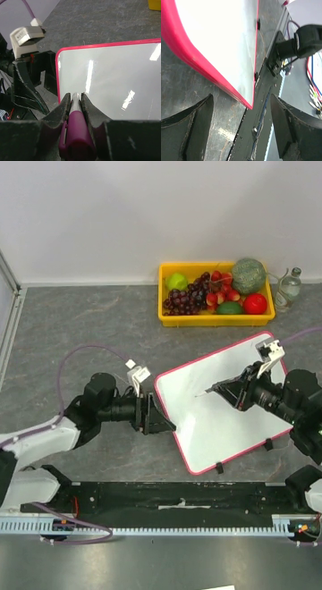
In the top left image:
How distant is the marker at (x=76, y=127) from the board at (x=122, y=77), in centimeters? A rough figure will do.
roughly 15 centimeters

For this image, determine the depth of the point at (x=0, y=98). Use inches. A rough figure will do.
roughly 18 inches

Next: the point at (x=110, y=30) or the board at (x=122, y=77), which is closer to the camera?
the board at (x=122, y=77)

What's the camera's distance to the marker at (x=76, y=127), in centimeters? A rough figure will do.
roughly 7 centimeters

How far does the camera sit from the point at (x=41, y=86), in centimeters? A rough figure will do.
roughly 52 centimeters

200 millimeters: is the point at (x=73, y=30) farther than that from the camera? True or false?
true

